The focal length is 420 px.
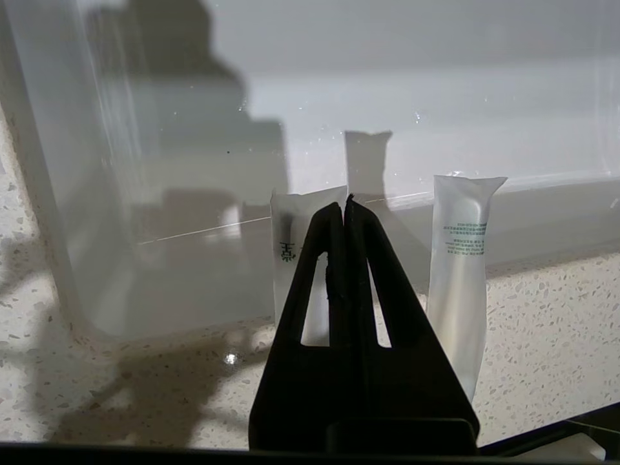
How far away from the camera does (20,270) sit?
170 millimetres

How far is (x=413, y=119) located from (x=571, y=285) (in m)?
0.163

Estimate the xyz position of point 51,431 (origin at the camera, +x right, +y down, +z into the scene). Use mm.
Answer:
(-121, 93, 193)

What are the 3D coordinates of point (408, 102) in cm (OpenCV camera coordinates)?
(7.7, -10.1, 32.8)

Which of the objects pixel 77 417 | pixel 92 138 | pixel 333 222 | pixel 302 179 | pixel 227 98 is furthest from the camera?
pixel 302 179

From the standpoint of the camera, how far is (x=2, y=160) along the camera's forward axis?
15.9 cm

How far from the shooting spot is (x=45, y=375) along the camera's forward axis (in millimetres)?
185

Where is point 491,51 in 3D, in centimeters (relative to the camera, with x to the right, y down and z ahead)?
(14.4, -14.3, 33.3)

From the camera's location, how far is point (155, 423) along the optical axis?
0.683 ft

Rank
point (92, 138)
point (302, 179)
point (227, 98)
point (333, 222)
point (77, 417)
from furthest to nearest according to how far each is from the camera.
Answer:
point (302, 179) > point (227, 98) > point (92, 138) > point (77, 417) > point (333, 222)

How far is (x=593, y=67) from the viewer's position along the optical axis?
0.349 meters

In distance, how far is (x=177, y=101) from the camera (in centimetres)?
27.9

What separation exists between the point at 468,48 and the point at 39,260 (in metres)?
0.323

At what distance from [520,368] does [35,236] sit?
282mm

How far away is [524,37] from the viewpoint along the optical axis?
336 millimetres

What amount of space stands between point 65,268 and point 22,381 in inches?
2.04

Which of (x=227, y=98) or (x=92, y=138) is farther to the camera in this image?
(x=227, y=98)

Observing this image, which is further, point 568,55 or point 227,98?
point 568,55

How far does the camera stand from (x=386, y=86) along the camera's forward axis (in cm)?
32.1

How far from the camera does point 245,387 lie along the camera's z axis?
0.216 metres

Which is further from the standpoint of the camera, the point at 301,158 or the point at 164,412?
the point at 301,158

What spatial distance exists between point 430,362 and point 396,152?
279 mm

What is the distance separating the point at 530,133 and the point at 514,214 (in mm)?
79
